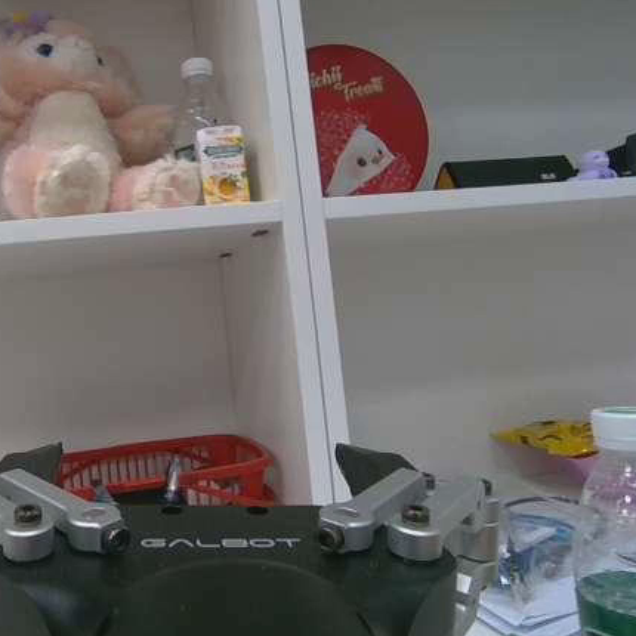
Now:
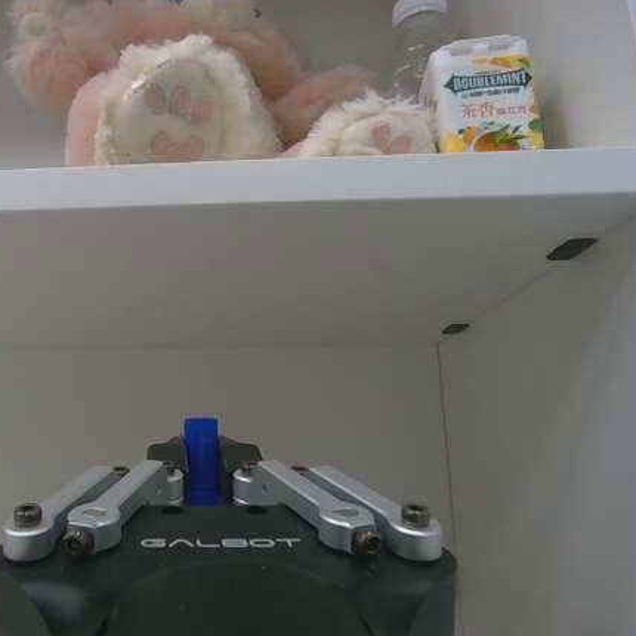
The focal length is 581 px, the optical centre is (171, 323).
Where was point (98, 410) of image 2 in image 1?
[23, 322]
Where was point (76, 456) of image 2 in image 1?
[13, 352]
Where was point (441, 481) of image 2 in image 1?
[226, 335]
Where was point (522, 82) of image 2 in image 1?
[238, 150]
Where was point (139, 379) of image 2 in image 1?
[46, 299]
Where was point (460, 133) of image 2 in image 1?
[211, 178]
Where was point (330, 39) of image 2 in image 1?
[145, 54]
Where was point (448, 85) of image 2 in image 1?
[205, 151]
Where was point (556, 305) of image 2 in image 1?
[260, 254]
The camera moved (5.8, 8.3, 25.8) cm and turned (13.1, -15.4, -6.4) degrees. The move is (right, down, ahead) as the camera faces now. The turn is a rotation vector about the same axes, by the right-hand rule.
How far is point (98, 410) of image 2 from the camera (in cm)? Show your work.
In image 1: (23, 322)
Lens distortion: small
With the camera's turn undone = (23, 322) rotated by (-13.1, 15.4, 6.4) degrees = (175, 448)
Disparity in x = 175 - 98 = 77 px
Pixels from centre = 175 - 171 = 4 px
Depth = (focal length * move right - pixels from centre * move ahead) / disparity = (581 * 5.8 - 4 * 25.8) / 77 = (3369.8 - 103.2) / 77 = 3266.6 / 77 = 42.4 cm
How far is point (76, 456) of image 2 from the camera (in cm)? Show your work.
In image 1: (13, 352)
Lens distortion: small
With the camera's turn undone = (13, 352) rotated by (-13.1, 15.4, 6.4) degrees = (161, 477)
Disparity in x = 161 - 76 = 85 px
Pixels from centre = 161 - 171 = -10 px
Depth = (focal length * move right - pixels from centre * move ahead) / disparity = (581 * 5.8 - (-10) * 25.8) / 85 = (3369.8 - (-258)) / 85 = 3627.8 / 85 = 42.7 cm
